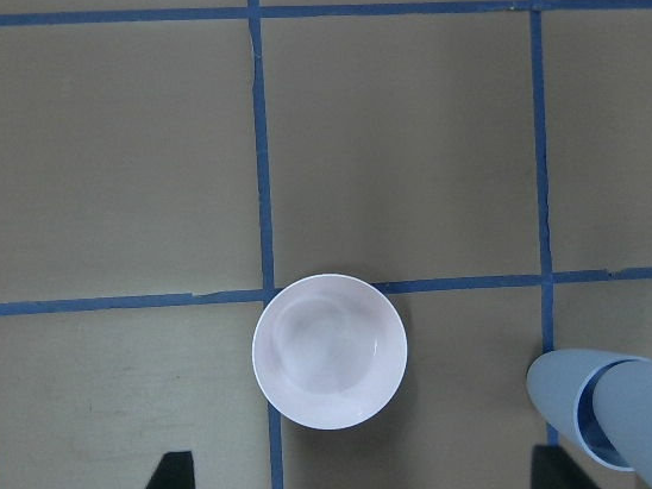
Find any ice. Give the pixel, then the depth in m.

not visible

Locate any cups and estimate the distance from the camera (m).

column 610, row 409, 0.36 m

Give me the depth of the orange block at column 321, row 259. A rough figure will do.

no orange block in this image

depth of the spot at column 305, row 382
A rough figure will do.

0.46 m

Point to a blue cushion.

not in the image

